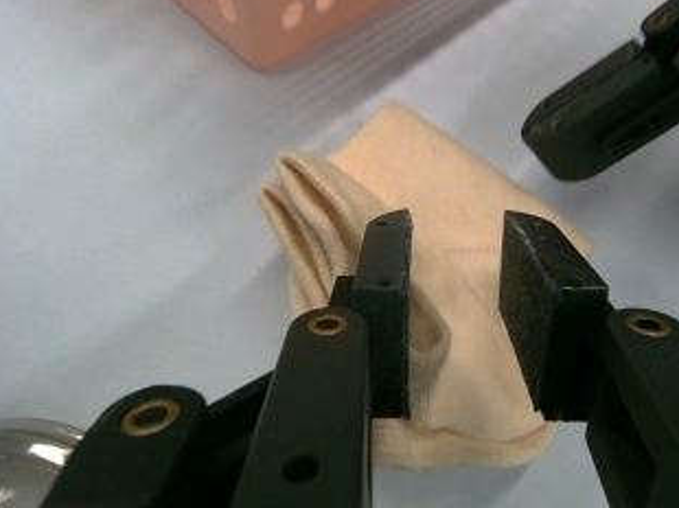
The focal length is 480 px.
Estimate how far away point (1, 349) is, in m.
0.116
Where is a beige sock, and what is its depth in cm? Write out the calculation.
Position in the image: (401, 167)
Endpoints: (361, 130), (537, 453)
Size in pixels = sqrt((537 - 361)^2 + (453 - 130)^2) = 368 px
Real size ≈ 10.8 cm
Distance = focal length * real size / size in pixels = 480 * 10.8 / 368 = 14.1 cm
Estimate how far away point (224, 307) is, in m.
0.134
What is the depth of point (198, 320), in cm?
13.1
